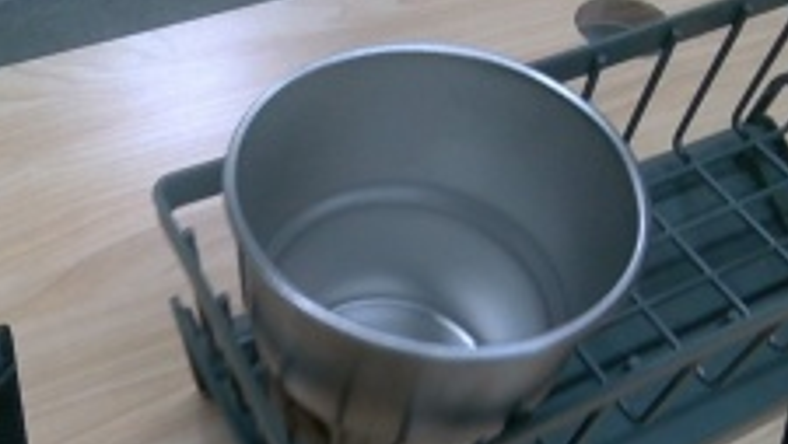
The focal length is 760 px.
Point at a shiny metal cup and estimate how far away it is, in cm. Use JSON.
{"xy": [439, 253], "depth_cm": 19.6}
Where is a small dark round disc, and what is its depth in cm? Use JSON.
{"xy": [611, 12], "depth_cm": 37.8}
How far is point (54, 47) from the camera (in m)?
1.32
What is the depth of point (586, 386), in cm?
23.6
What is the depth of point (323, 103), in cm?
16.9
